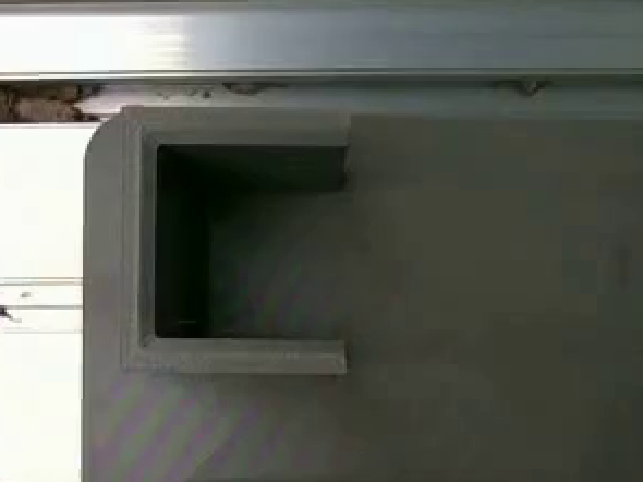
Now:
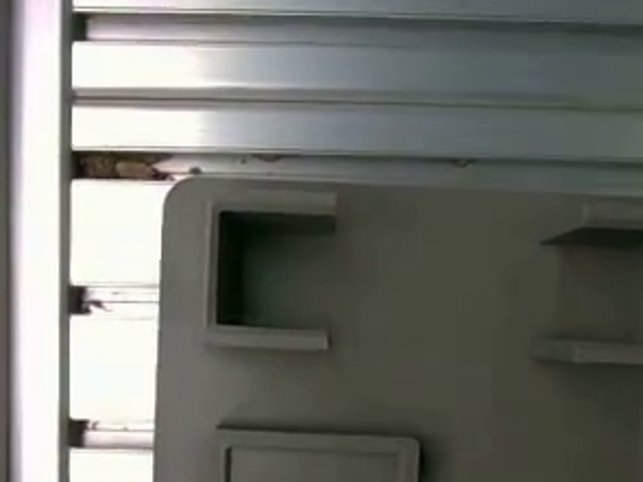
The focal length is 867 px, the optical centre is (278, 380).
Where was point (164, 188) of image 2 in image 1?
[86, 135]
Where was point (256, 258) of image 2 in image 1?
[226, 233]
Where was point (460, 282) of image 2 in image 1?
[543, 262]
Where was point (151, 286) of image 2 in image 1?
[73, 284]
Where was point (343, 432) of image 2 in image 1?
out of view
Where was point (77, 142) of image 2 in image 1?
out of view
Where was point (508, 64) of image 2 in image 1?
out of view
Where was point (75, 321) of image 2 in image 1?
out of view
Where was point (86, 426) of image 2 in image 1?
out of view
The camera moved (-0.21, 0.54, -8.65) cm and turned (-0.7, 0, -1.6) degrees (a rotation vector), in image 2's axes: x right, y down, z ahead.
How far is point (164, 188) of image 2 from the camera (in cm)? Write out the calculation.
In image 1: (86, 135)
Lens distortion: small
With the camera's turn undone = (86, 135) rotated by (0.7, 0, 1.6) degrees = (92, 118)
Disparity in x = 92 − 164 = -72 px
Pixels from centre = 92 − 278 = -186 px
Depth = (focal length × move right − pixels from centre × move ahead) / disparity = (867 × (-0.21) − (-186) × (-8.65)) / (-72) = (-182.07 − 1608.9) / (-72) = -1790.97 / (-72) = 24.9 cm
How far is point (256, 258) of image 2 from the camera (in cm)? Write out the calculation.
In image 1: (226, 233)
Lens distortion: small
With the camera's turn undone = (226, 233) rotated by (0.7, 0, 1.6) degrees = (230, 221)
Disparity in y = 221 − 258 = -37 px
Pixels from centre = 221 − 380 = -159 px
Depth = (focal length × move down − pixels from centre × move ahead) / disparity = (867 × 0.54 − (-159) × (-8.65)) / (-37) = (468.18 − 1375.35) / (-37) = -907.17 / (-37) = 24.5 cm
